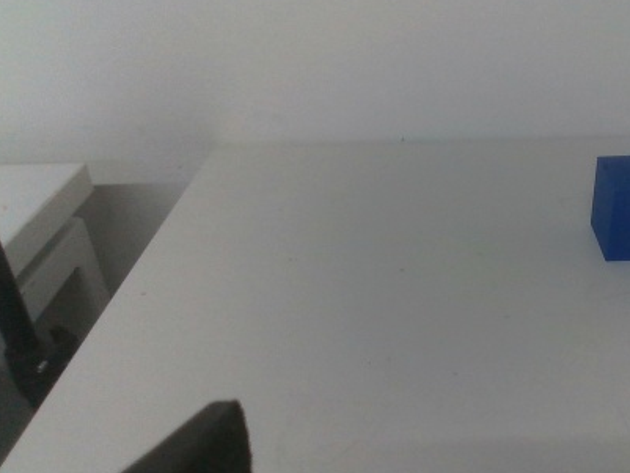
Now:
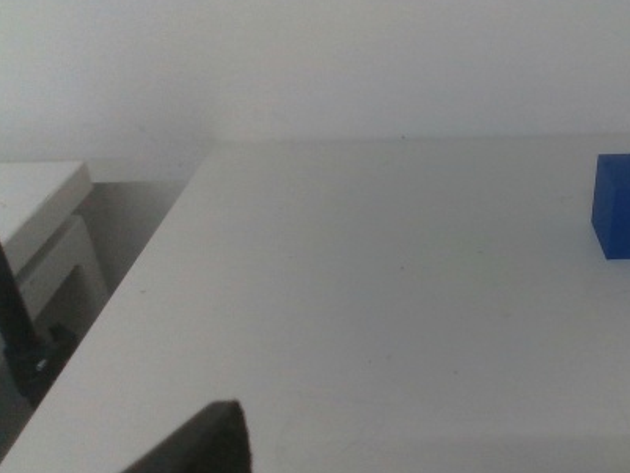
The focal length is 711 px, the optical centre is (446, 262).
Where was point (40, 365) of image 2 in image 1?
[40, 367]
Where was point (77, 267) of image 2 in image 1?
[78, 270]
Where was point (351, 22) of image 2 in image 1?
[351, 25]
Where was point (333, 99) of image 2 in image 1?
[333, 102]
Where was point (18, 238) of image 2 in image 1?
[18, 239]
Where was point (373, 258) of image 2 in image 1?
[373, 260]
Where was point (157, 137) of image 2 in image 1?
[158, 139]
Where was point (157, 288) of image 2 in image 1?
[158, 290]
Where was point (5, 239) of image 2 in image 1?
[6, 241]
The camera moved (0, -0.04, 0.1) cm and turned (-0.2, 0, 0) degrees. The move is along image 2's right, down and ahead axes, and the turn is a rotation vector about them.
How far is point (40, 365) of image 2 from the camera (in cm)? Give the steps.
Match in image 1: (40, 367)
Lens distortion: small
With the camera's turn undone = (40, 367) rotated by (0.2, 0, 0) degrees = (40, 364)
Parallax in y = 364 − 365 = -1 px, too small to triangulate
Depth ≈ 47.1 cm
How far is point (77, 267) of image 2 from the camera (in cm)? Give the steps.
Match in image 1: (78, 270)
Lens distortion: small
With the camera's turn undone = (78, 270) rotated by (0.2, 0, 0) degrees = (78, 268)
Parallax in x = 78 − 77 = 1 px, too small to triangulate
Depth ≈ 62.0 cm
